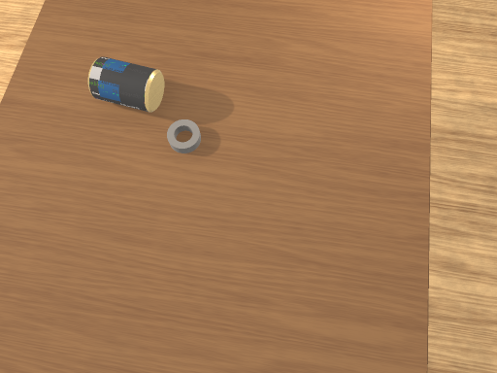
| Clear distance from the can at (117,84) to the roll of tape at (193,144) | 4.3 centimeters |
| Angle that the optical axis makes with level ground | 70 deg |
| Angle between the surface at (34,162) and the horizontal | 0 deg |
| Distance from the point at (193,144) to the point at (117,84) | 15.9 centimeters |
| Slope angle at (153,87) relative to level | 88 deg |
